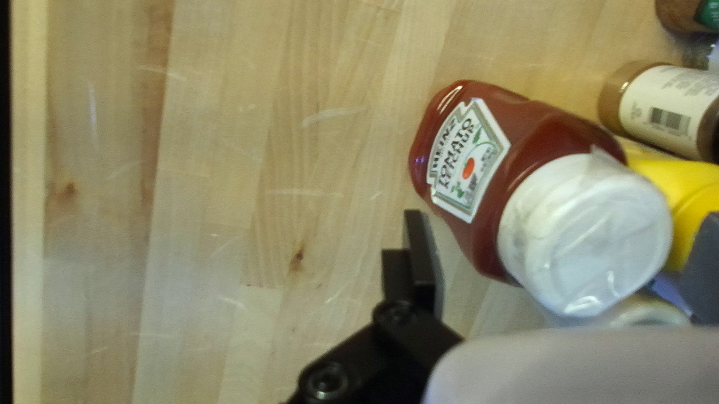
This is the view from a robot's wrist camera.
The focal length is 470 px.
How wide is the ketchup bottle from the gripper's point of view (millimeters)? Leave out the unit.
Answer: 69
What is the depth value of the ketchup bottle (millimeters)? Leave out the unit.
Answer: 148
